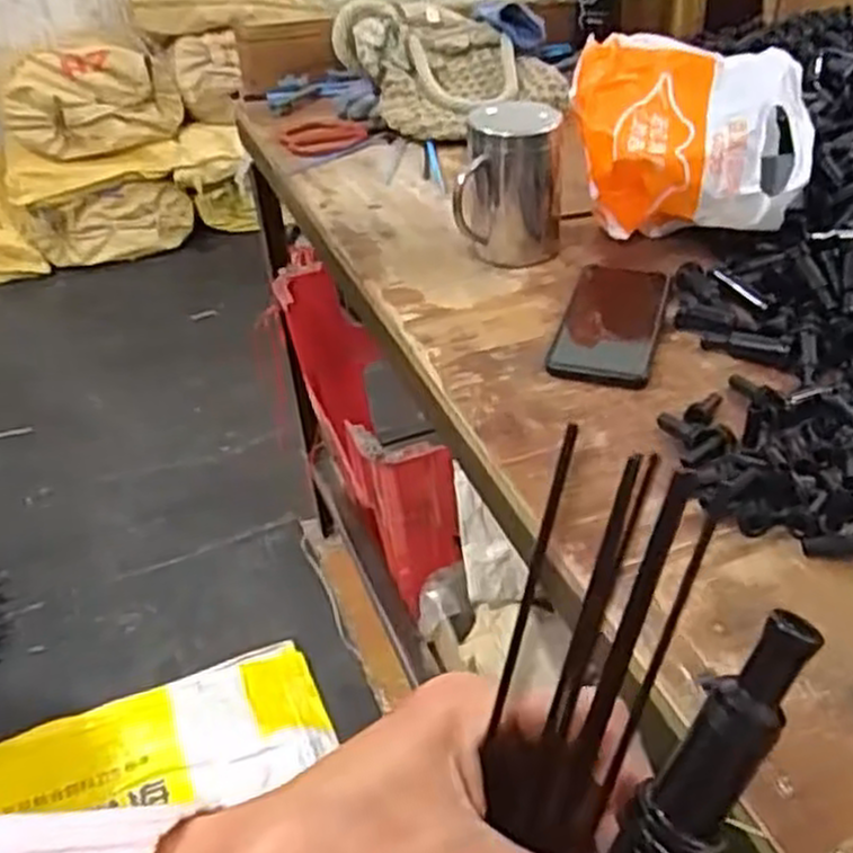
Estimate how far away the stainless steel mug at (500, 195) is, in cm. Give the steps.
Edges: (509, 100), (504, 268)
Real size ≈ 14.5 cm
Size in pixels = √((509 - 504)² + (268 - 100)²) = 168 px
Focal length ≈ 860 px
Depth = focal length × real size / size in pixels = 860 × 14.5 / 168 = 74.2 cm
